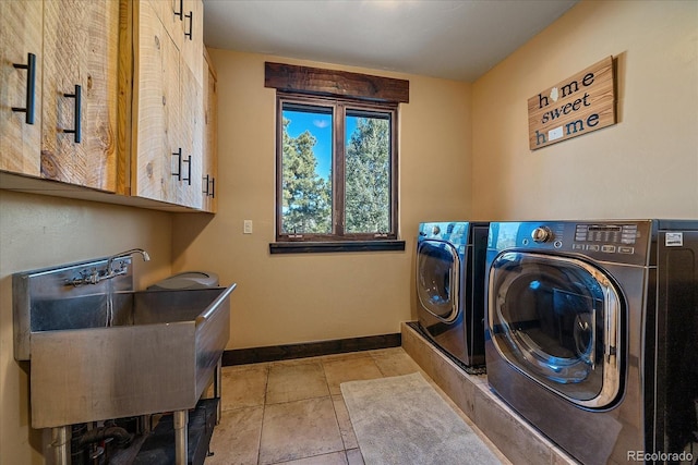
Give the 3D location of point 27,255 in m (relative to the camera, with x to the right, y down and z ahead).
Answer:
(-1.10, 0.08, 0.95)

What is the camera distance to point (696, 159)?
130cm

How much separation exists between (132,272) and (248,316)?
3.17 feet

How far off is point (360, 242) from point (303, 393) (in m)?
1.27

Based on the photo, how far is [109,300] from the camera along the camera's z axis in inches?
53.1

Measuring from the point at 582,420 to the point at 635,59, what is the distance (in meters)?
1.87

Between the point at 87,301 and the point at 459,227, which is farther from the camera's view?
the point at 459,227

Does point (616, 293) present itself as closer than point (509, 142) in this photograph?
Yes

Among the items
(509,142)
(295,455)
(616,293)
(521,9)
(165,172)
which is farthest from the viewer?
(509,142)

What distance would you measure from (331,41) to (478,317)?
7.52ft

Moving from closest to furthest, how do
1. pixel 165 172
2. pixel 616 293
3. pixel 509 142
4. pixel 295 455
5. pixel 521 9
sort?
pixel 616 293, pixel 165 172, pixel 295 455, pixel 521 9, pixel 509 142

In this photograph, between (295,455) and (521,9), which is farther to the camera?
(521,9)

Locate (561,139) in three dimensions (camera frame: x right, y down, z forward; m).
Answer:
(1.48, -0.65, 1.94)

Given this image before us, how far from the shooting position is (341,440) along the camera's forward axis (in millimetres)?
1510

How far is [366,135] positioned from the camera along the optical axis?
2688mm

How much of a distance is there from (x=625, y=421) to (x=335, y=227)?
2068mm

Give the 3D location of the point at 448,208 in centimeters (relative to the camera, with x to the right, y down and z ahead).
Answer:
(101, -24, 280)

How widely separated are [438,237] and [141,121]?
1.87 metres

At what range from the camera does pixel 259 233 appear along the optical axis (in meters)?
2.36

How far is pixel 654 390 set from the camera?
2.92ft

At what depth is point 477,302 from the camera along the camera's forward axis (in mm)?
1780

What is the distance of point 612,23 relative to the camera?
1631 millimetres

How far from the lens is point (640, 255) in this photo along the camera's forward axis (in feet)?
2.94
